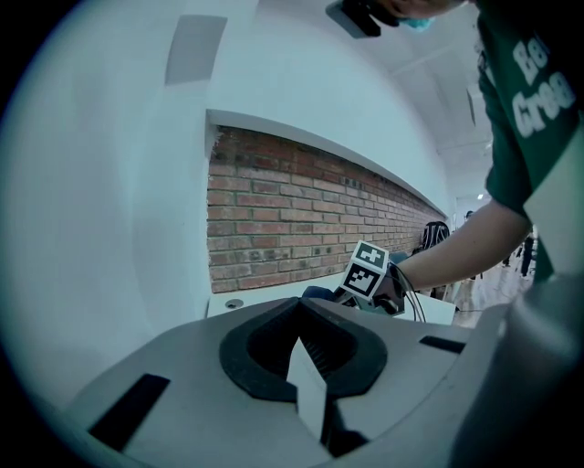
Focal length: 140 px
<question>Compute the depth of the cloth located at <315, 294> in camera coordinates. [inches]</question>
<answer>approximately 12.8 inches</answer>
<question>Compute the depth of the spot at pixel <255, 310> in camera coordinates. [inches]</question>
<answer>approximately 2.6 inches</answer>
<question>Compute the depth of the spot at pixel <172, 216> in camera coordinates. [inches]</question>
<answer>approximately 9.1 inches</answer>
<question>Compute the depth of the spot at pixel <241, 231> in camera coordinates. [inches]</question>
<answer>approximately 21.5 inches</answer>
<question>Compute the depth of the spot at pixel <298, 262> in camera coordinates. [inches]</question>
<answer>approximately 26.8 inches</answer>
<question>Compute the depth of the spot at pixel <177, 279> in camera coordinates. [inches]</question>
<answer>approximately 9.1 inches</answer>
